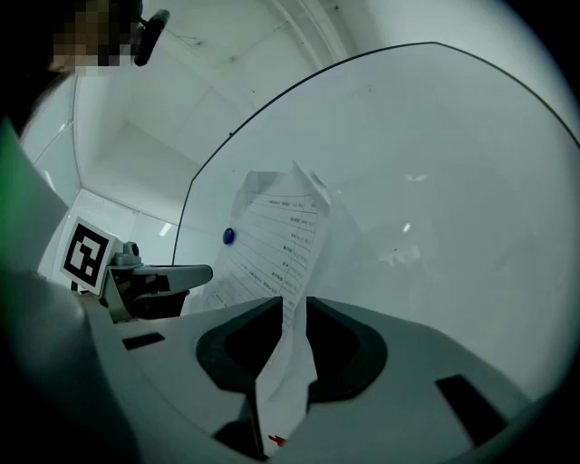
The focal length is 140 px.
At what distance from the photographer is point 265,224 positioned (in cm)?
18.2

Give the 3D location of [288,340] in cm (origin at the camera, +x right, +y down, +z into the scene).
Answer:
(-0.3, 11.1, 11.7)

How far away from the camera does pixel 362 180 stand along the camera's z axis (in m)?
0.125

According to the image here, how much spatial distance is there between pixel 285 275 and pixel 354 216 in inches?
3.60

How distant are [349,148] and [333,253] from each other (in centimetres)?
12.8

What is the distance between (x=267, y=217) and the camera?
0.183 metres

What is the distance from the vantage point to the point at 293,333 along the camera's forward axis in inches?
4.60

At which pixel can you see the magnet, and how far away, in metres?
(228, 236), 0.219 metres

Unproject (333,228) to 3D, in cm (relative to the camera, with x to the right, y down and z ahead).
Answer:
(4.0, -0.2, 12.9)

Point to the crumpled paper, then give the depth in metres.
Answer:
(285, 236), 0.154 metres

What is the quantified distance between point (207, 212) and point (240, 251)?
0.689 feet

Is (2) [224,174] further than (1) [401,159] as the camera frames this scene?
Yes

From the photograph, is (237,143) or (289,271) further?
(237,143)

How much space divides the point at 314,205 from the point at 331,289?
0.087m

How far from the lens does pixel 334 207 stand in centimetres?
13.5

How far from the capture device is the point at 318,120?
7.58 inches

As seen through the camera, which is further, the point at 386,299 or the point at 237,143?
the point at 237,143

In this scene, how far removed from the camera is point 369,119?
139 millimetres

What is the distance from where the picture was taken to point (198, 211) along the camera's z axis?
0.387 m
